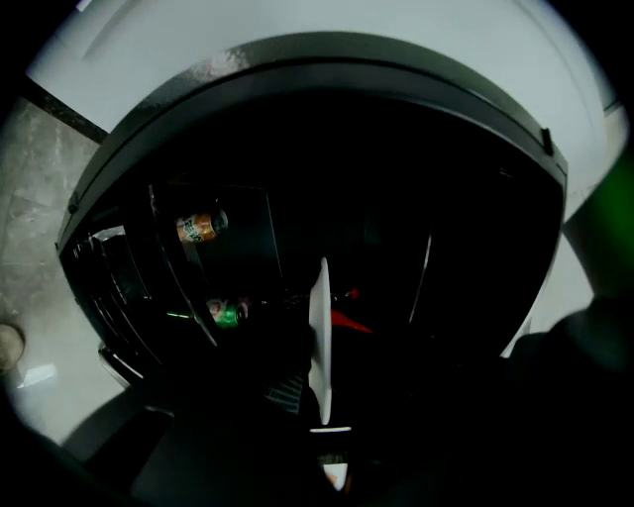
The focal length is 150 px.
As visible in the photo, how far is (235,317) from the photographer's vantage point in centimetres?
27.4

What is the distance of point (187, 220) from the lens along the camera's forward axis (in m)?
0.216

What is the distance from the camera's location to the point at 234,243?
288 millimetres

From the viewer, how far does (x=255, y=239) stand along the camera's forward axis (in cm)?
29.5

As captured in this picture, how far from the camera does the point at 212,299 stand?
0.293 meters

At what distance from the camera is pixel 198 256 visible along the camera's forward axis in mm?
284

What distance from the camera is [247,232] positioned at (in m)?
0.287

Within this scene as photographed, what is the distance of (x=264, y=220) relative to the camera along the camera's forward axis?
288mm
